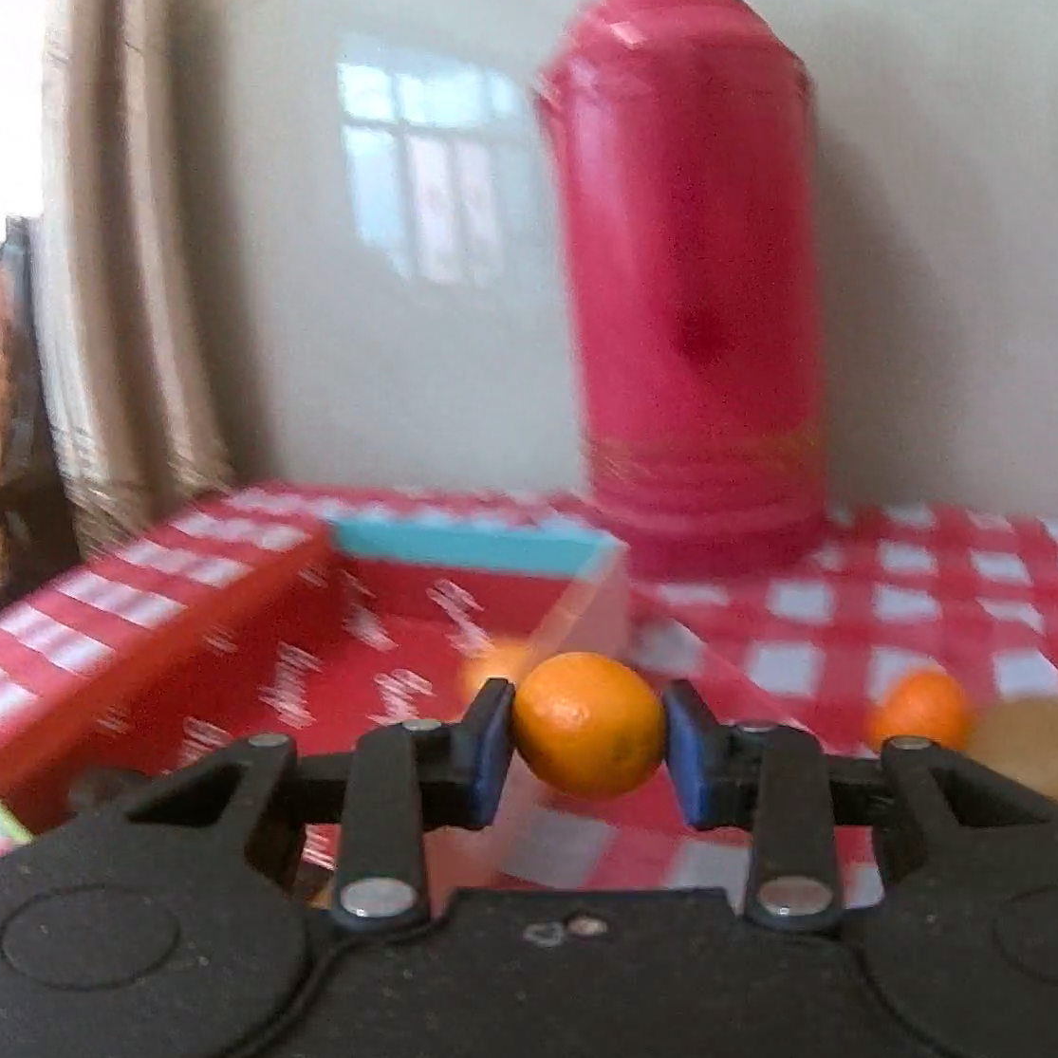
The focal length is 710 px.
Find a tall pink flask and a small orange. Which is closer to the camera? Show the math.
Tall pink flask: pixel (673, 104), depth ≈ 26.8 cm
Small orange: pixel (588, 721), depth ≈ 11.7 cm
Comparison: 11.7 < 26.8
Closer: small orange
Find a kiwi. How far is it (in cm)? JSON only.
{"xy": [1052, 747], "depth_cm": 16.7}
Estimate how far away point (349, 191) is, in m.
0.543
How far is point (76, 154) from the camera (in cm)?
48.7
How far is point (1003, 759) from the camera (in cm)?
17.4
